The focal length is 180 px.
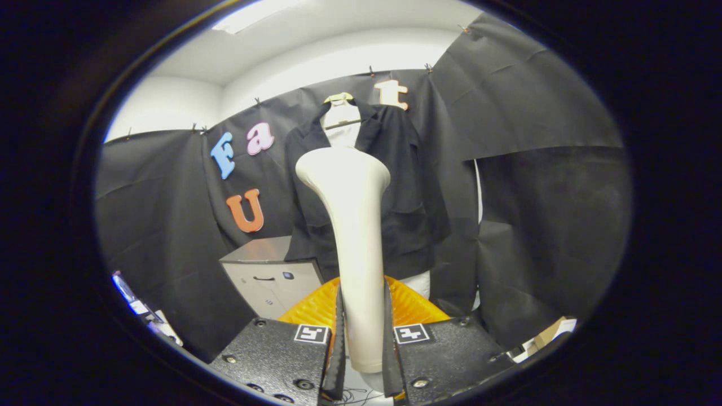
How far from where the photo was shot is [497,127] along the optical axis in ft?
1.725

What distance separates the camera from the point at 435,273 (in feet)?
3.613

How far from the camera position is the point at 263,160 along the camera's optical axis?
3.157 feet

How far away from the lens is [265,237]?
1.075m

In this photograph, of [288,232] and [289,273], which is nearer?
[289,273]

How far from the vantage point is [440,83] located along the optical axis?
2.453 ft

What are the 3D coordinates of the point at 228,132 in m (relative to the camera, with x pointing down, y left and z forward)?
(-0.589, 0.958, 0.882)

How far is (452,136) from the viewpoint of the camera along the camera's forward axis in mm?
861

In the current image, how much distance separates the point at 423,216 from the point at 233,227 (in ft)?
4.074

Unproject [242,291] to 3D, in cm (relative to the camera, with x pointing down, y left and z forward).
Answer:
(48.5, 60.7, 63.1)

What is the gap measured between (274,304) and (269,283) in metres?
0.171

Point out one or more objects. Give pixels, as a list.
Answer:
- hanger (339, 98)

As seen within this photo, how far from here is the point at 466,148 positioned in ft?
2.575

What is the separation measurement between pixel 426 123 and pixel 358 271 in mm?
1045

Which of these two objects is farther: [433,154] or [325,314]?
[433,154]

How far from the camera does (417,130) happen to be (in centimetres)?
92.2

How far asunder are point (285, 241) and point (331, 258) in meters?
0.367

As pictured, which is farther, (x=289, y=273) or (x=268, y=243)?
(x=268, y=243)
